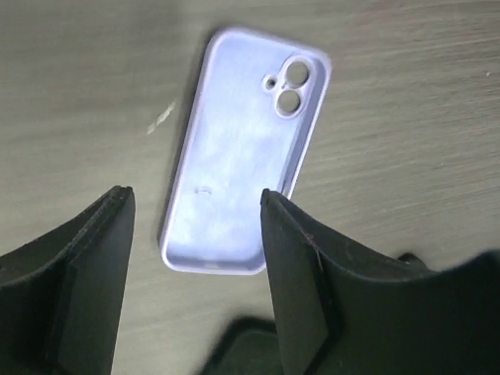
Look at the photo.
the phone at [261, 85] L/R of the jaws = right
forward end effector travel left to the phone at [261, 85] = 9.4 centimeters
